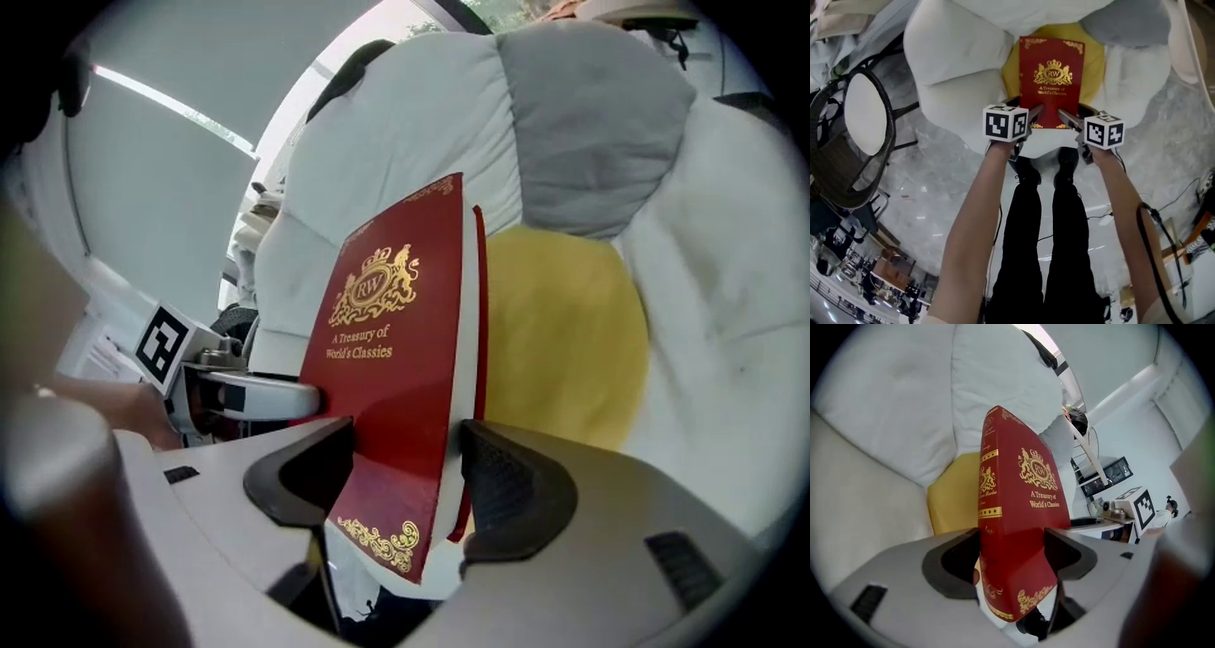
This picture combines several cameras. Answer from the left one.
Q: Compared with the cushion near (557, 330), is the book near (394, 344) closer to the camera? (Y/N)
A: Y
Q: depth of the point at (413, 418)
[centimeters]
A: 8.5 centimeters
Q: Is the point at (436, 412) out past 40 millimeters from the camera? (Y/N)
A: Y
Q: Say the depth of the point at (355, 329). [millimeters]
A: 123 millimeters
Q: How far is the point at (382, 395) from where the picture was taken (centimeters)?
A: 9.8 centimeters
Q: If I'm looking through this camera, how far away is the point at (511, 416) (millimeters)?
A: 161 millimeters
